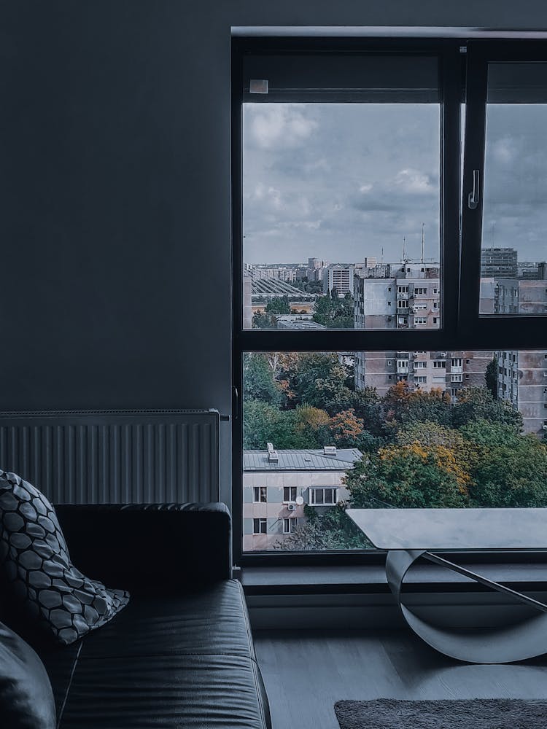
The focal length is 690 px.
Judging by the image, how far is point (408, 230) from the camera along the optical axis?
310cm

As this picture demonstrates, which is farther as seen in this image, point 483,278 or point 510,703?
point 483,278

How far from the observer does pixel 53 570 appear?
75.6 inches

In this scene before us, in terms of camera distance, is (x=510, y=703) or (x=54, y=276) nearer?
(x=510, y=703)

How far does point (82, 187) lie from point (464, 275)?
168cm

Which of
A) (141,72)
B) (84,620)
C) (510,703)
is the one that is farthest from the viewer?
(141,72)

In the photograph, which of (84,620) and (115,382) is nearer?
(84,620)

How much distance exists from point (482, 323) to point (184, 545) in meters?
1.68

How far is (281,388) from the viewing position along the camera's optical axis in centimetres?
314

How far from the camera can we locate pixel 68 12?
2846mm

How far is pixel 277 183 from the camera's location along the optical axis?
3072mm

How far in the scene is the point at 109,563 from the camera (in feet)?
7.35

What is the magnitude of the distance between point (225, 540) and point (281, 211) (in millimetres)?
1510

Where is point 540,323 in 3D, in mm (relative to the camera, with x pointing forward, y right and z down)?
(3125, 1202, -186)

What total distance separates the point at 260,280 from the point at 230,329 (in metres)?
0.29

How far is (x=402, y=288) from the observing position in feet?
10.2

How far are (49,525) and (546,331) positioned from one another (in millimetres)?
2275

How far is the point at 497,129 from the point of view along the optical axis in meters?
3.03

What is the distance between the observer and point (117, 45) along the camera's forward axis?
2.87 m

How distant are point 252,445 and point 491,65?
1.98m

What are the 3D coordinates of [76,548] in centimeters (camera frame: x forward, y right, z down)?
(225, -64, 60)

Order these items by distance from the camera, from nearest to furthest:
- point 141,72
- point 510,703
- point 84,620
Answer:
point 84,620 < point 510,703 < point 141,72

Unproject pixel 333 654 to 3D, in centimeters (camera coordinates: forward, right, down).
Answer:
(267, 23, 112)
